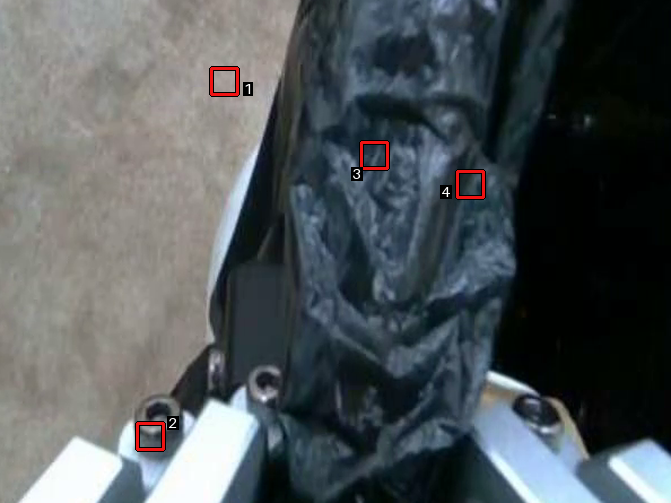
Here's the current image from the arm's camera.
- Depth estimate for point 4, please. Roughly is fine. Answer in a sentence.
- Point 4 sits about 9 cm away.
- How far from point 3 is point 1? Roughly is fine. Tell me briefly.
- Looks like 63 cm.
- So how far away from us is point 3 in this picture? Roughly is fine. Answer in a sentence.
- I'd say 9 cm.
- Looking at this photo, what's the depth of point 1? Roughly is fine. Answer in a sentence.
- The camera is 68 cm from point 1.
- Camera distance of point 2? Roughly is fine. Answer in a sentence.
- That's 9 cm.
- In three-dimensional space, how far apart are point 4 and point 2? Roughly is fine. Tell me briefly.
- About 6 cm apart.
